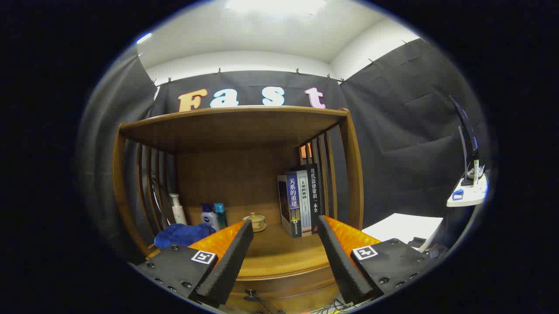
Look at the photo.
Give the 3D distance separating the wooden shelf located at (236, 124) and the white pump bottle located at (177, 209). [inches] Answer in a sentence. Answer: The straight-line distance between the wooden shelf located at (236, 124) and the white pump bottle located at (177, 209) is 16.5 inches.
What depth would a depth sensor at the camera report for the wooden shelf located at (236, 124), in inches? Answer in a sentence. Answer: The depth of the wooden shelf located at (236, 124) is 11.8 inches.
Checking: how far is the countertop stand upright books located at (300, 198) from my camera right now, in inches? Answer in a sentence. Answer: From the look of it, the countertop stand upright books located at (300, 198) are 16.3 inches from the camera.
Need to know how much deeper the white pump bottle located at (177, 209) is than the blue cloth located at (181, 235). [inches] Answer in a sentence. Answer: The depth offset of the white pump bottle located at (177, 209) relative to the blue cloth located at (181, 235) is 4.3 inches.
Estimate how far from the lens the saucer located at (260, 230) is. [inches] Answer in a sentence. Answer: The range from the camera to the saucer located at (260, 230) is 18.4 inches.
If I'm looking through this camera, how far away is the surface at (234, 135), in inches? Answer in a sentence. Answer: Looking through the camera, the surface at (234, 135) is about 14.6 inches away.
Pick the farther one: the surface at (277, 66) or the surface at (171, 159). Answer in a sentence. Answer: Of the pair the surface at (277, 66) and the surface at (171, 159), the one farther out is the surface at (277, 66).
